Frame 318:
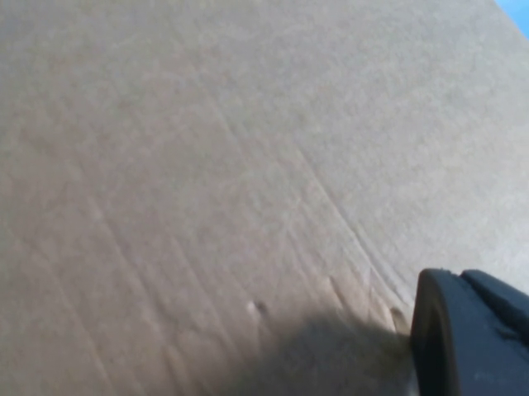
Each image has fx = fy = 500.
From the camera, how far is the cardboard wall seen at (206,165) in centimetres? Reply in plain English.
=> Measured from the camera, the cardboard wall seen at (206,165) is 11.7 cm away.
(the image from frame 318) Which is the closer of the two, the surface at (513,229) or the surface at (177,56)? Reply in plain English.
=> Of the surface at (513,229) and the surface at (177,56), the camera is closer to the surface at (177,56).
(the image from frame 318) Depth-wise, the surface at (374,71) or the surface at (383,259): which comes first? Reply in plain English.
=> The surface at (374,71) and the surface at (383,259) differ in depth, and the closer of them is the surface at (383,259).
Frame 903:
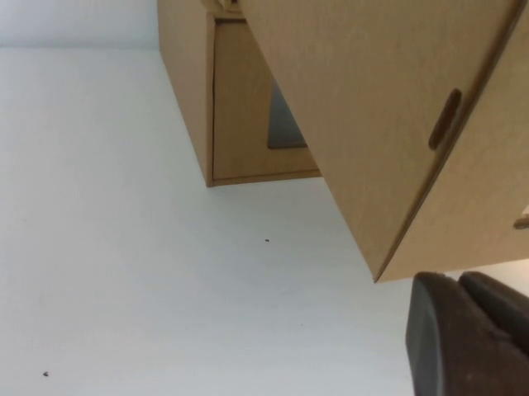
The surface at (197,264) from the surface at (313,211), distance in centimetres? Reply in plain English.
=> The 3D distance between the surface at (197,264) and the surface at (313,211) comes to 10.5 cm.
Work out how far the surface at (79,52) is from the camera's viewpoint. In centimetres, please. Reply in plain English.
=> Along the camera's viewing axis, the surface at (79,52) is 59.2 cm out.
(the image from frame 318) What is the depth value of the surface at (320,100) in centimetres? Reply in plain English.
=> The surface at (320,100) sits 14.9 cm from the camera.
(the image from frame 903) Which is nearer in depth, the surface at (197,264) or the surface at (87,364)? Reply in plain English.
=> Between the surface at (87,364) and the surface at (197,264), the nearer to the camera turns out to be the surface at (87,364).
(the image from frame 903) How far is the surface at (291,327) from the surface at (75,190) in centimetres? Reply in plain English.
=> The distance of the surface at (291,327) from the surface at (75,190) is about 20.6 cm.
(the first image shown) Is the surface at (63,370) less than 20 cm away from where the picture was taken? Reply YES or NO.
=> YES
